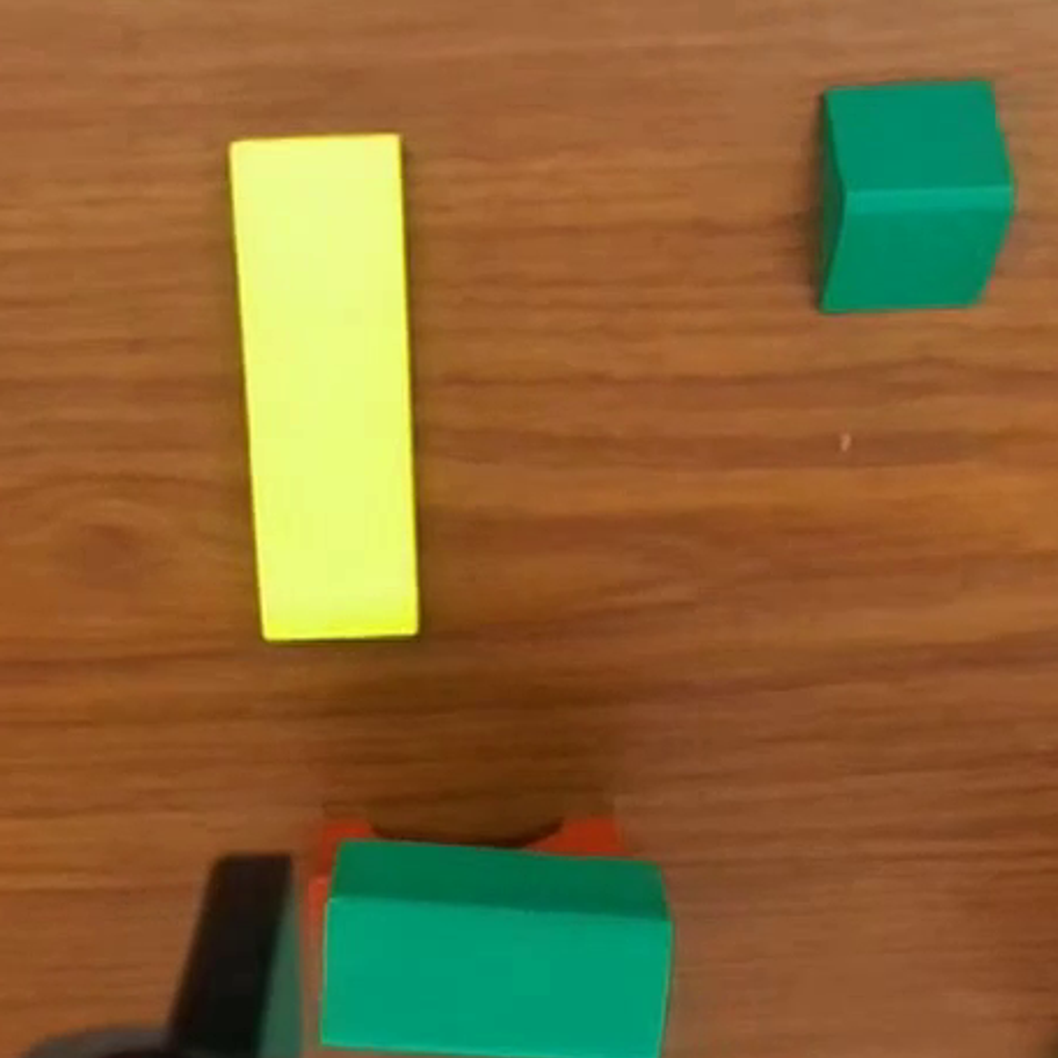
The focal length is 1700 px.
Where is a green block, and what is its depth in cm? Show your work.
Location: (490, 945)
Opposite edges: (489, 1056), (503, 850)
Size in the image = √((503 - 489)² + (1056 - 850)²) = 206 px
True size ≈ 3.7 cm
Distance from the camera = focal length × true size / size in the image = 1700 × 3.7 / 206 = 30.5 cm
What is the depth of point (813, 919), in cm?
35.6
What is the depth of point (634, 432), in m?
0.324
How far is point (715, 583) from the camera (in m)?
0.333
